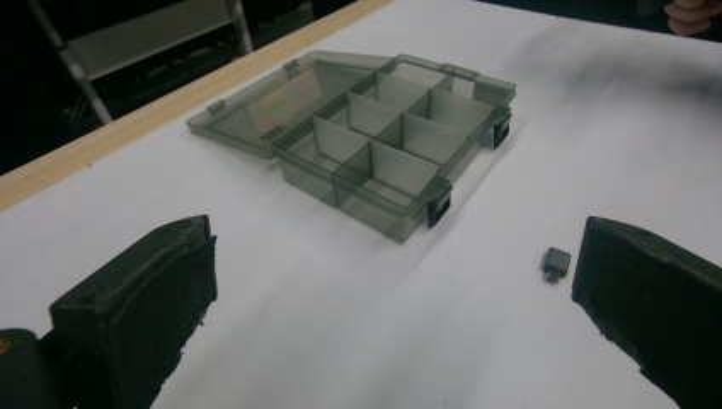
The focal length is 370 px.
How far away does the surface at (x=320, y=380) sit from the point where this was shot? 216 mm
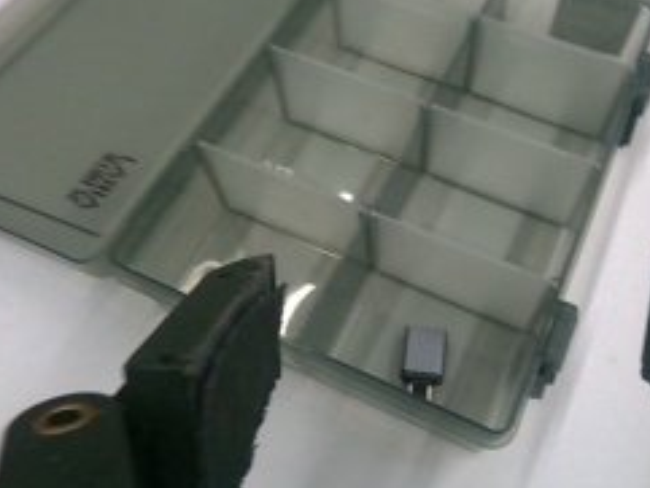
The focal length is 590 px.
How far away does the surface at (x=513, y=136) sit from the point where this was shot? 195 mm
